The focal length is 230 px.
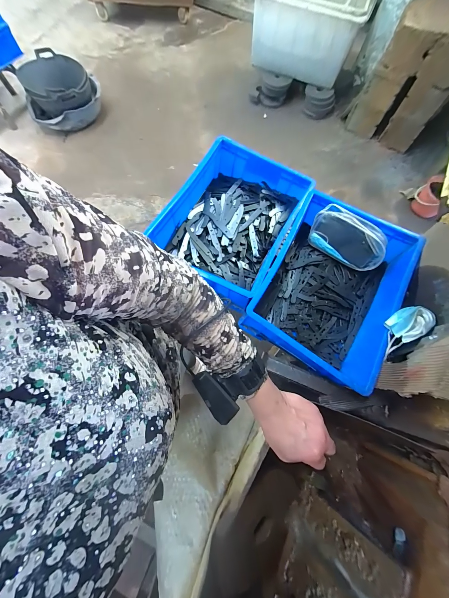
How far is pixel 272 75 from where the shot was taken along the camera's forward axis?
1.832m

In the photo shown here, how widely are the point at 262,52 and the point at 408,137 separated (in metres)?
1.244

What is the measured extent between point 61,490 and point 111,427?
39 millimetres

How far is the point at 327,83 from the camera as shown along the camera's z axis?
5.651ft

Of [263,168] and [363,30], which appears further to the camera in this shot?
[363,30]

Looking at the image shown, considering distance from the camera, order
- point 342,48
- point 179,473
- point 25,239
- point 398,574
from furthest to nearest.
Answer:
point 342,48, point 179,473, point 398,574, point 25,239

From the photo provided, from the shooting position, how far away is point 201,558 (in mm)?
406

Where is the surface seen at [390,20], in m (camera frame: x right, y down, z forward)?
(1.096, -1.845, 1.530)

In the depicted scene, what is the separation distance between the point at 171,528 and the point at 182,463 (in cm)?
10.5

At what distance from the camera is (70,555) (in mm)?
146

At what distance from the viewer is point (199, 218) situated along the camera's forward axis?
667 mm

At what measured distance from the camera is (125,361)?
184 millimetres

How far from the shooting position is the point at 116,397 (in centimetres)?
16.6

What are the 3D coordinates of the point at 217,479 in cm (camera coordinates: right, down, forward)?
(-1.4, 34.7, 44.6)

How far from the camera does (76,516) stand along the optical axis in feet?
0.479

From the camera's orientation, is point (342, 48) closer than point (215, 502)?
No

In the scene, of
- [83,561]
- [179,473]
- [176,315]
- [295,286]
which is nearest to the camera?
[83,561]

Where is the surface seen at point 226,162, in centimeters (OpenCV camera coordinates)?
(0.7, -42.1, 71.6)

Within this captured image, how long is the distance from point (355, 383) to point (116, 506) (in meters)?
0.468

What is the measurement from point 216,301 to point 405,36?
6.784 ft

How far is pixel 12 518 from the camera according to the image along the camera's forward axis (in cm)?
12.3

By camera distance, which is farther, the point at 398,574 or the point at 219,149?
the point at 219,149

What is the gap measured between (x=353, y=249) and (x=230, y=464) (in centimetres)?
62.0
